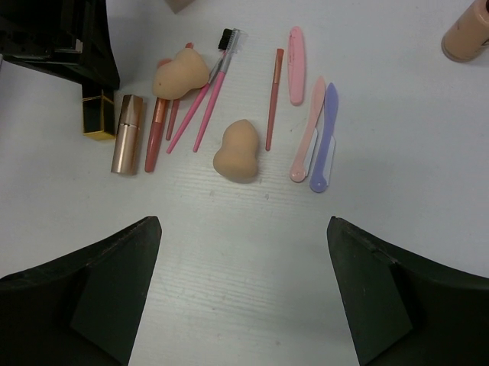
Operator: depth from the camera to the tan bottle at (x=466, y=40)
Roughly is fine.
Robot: 25 cm
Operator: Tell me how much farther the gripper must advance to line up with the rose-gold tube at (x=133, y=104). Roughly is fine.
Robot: 17 cm
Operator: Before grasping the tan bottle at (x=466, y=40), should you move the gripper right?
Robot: Yes
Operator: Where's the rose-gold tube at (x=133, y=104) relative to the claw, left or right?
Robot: Left
